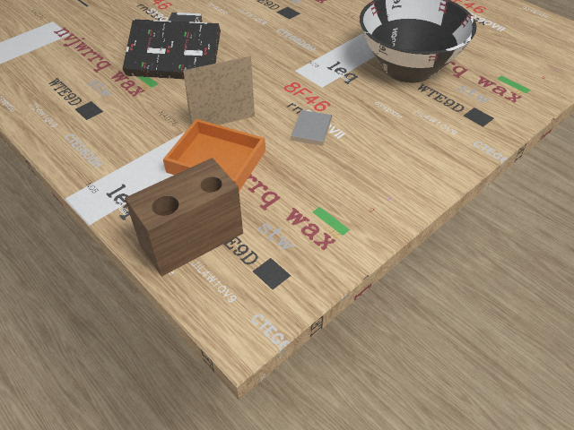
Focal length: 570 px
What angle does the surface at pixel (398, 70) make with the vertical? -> approx. 32 deg
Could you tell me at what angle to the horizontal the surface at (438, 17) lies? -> approx. 63 deg
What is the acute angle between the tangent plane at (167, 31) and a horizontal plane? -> approx. 23 deg
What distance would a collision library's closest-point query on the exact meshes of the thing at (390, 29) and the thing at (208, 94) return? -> approx. 6 inches
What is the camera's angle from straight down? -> approx. 41 deg
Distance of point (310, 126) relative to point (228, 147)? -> approx. 4 inches
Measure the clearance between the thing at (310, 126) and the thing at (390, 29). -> approx. 4 inches
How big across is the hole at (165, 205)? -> approx. 1 inch
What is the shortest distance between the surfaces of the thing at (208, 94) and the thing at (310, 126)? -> approx. 2 inches
